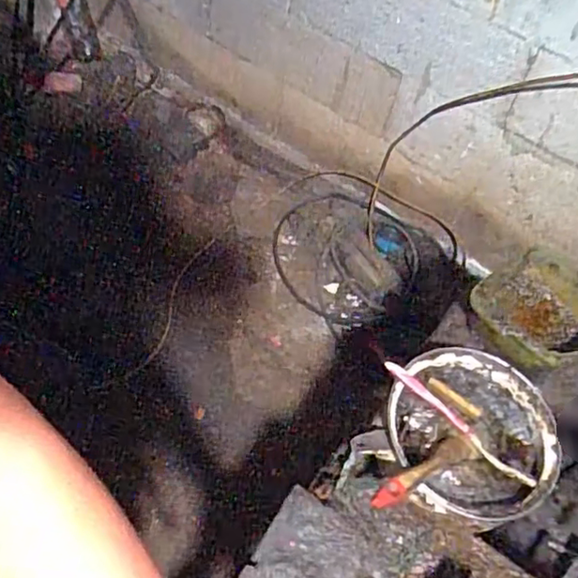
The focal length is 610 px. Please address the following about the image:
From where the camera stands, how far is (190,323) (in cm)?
156.2

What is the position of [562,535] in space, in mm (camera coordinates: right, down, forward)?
(282, 254, 631)

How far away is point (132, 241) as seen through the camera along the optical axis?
163.3cm

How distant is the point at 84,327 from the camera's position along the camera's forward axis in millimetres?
1508

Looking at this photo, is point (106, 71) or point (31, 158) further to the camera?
point (106, 71)

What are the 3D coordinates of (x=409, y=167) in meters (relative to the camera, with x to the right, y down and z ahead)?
(0.309, -0.312, 1.567)

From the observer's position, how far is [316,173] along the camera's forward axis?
1788 millimetres

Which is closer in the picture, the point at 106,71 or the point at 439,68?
the point at 439,68

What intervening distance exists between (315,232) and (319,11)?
1.849 ft

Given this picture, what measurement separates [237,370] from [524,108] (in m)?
0.879

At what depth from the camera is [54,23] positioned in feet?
6.906

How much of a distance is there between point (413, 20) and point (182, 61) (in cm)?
85.4

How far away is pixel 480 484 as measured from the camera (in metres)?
0.635

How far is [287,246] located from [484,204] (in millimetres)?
529

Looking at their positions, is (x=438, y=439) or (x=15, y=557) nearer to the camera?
(x=15, y=557)

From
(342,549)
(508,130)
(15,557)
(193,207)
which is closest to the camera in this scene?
(15,557)

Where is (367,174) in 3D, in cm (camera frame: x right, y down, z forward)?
(21.5, -31.3, 167.8)

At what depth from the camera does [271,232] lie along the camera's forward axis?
1722 mm

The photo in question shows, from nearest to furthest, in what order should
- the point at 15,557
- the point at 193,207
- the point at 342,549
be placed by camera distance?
the point at 15,557 → the point at 342,549 → the point at 193,207

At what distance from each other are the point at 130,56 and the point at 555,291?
67.96 inches

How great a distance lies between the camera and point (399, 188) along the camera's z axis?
5.367 feet

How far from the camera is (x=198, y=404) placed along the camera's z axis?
146.4cm

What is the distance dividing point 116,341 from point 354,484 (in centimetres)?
100.5
